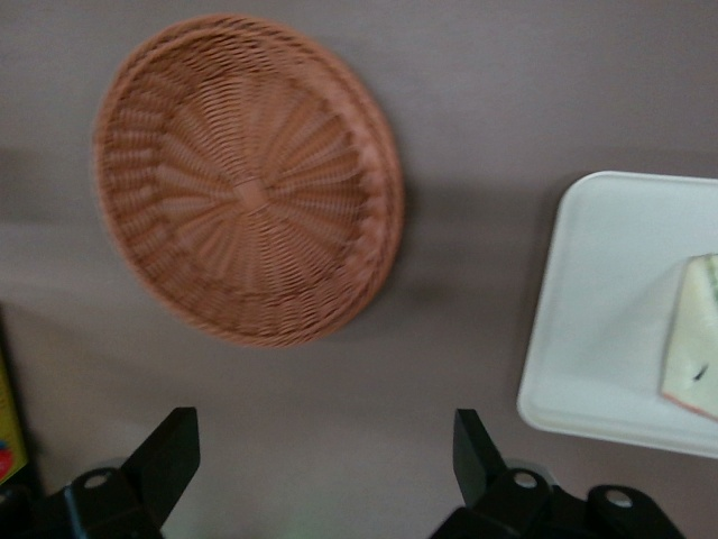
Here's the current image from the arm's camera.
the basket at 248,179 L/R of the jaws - left
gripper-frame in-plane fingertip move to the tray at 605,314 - right by 24.3 cm and down by 2.6 cm
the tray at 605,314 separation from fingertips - 34.4 cm
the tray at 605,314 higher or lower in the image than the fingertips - higher
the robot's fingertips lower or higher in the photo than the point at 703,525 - higher
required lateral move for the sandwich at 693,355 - right
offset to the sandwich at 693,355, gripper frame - right by 32.0 cm, down by 6.0 cm and forward by 22.7 cm
